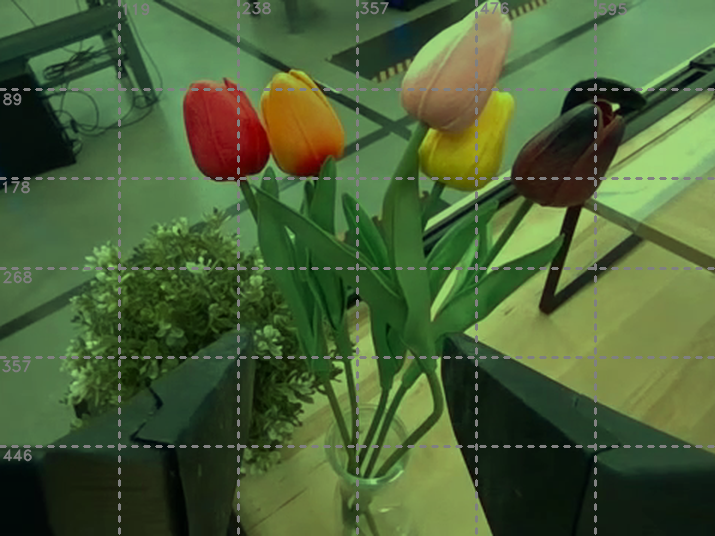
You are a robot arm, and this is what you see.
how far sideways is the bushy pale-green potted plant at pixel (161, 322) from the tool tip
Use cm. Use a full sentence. Centering the tool tip on the bushy pale-green potted plant at pixel (161, 322) calls for a sideways translation of 9.0 centimetres to the left.
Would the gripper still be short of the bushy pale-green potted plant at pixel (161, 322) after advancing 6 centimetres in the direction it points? Yes
